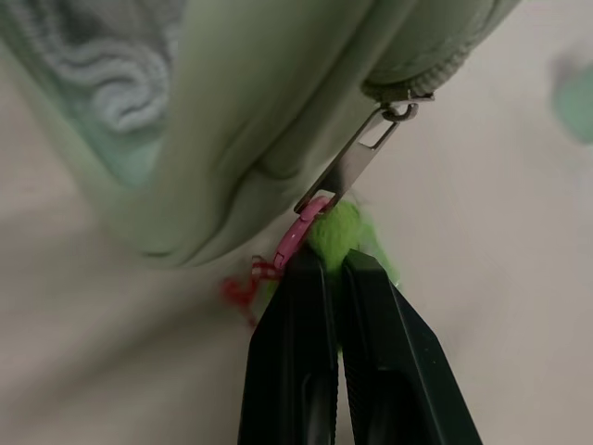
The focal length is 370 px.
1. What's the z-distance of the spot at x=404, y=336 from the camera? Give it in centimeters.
about 6.5 centimeters
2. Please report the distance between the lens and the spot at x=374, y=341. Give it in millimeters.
about 63 millimeters
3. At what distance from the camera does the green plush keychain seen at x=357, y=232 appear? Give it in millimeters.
about 88 millimeters
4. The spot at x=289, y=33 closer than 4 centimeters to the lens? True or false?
false
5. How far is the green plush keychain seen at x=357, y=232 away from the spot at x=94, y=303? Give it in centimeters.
about 7.9 centimeters
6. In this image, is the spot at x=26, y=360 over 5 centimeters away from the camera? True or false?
true
